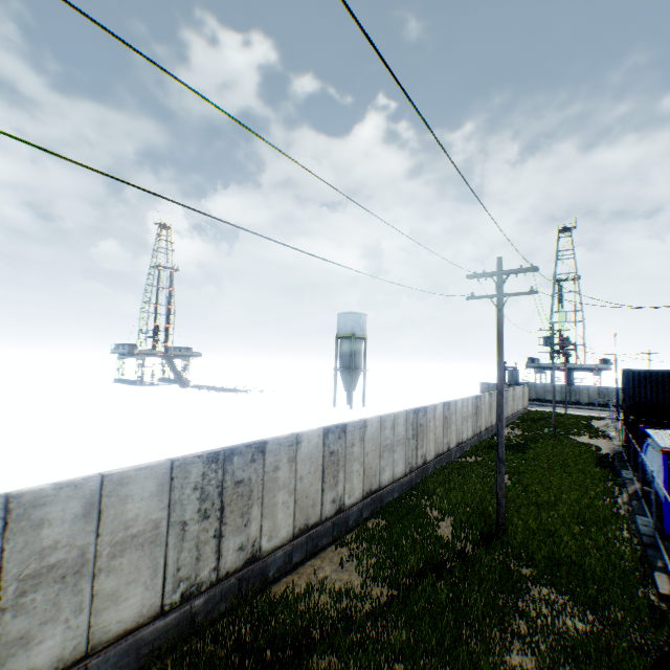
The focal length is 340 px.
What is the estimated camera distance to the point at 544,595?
8.48m

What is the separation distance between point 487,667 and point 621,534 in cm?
889

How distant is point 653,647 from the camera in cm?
686

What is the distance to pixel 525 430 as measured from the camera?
30906 millimetres

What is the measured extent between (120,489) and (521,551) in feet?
37.8

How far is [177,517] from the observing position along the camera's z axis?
6.88m

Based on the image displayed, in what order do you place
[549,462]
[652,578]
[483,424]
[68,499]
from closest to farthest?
[68,499]
[652,578]
[549,462]
[483,424]

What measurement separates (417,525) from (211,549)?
7625 millimetres

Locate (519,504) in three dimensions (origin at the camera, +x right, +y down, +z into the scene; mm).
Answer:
(7739, 7081, 14031)

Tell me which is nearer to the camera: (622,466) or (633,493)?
(633,493)

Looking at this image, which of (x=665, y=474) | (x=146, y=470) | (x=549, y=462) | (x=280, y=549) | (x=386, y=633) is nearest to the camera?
(x=146, y=470)

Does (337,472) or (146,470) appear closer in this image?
(146,470)

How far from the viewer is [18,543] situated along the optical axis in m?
4.97

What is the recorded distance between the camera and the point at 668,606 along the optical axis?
8414 mm

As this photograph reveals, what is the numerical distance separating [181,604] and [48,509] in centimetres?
352

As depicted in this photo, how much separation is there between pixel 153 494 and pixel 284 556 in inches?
178

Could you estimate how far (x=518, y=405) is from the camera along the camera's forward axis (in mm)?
39906

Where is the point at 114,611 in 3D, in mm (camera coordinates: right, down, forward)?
(-3908, 4911, 5941)

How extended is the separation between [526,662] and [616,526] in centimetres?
894

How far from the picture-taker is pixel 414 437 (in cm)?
1614

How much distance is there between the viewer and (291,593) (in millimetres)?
8570

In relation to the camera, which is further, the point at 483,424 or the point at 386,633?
the point at 483,424

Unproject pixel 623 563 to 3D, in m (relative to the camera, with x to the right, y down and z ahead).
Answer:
(8.48, 6.73, 9.85)
